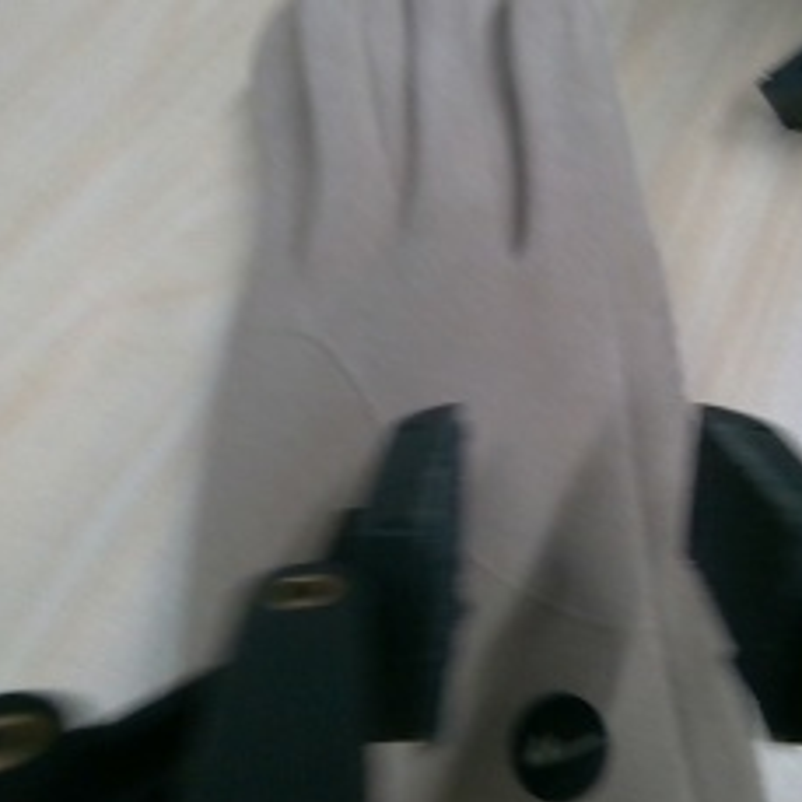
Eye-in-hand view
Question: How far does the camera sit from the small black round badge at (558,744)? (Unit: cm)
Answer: About 12 cm from the camera.

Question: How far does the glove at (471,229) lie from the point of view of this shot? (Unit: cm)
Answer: Maybe 18 cm.

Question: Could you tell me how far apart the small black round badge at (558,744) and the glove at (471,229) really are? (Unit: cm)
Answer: I'd say 11 cm.

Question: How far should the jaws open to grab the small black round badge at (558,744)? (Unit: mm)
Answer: Just about 15 mm.

